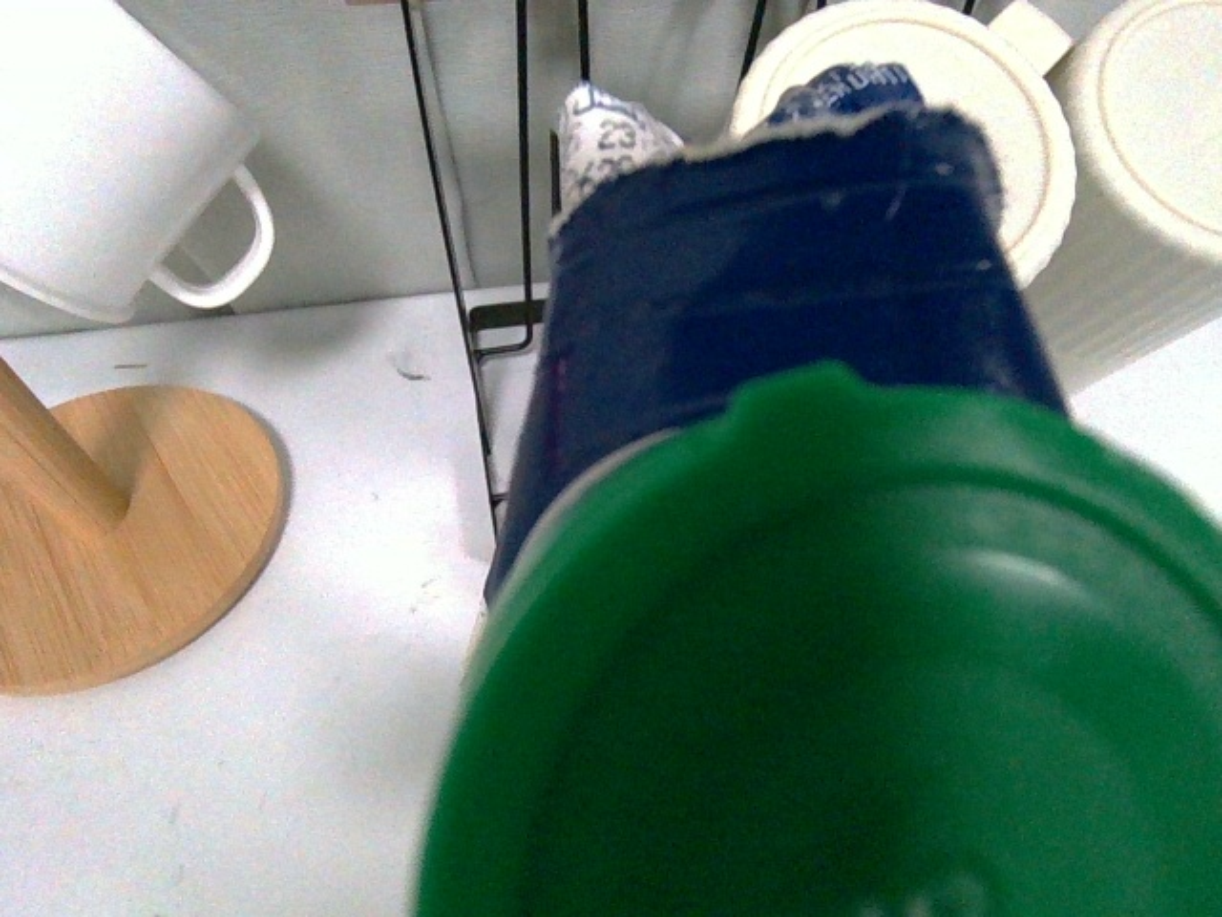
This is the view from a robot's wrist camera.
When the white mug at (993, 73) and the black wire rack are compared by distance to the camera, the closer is the white mug.
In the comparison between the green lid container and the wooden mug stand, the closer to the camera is the green lid container.
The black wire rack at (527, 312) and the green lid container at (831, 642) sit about 11 inches from each other.
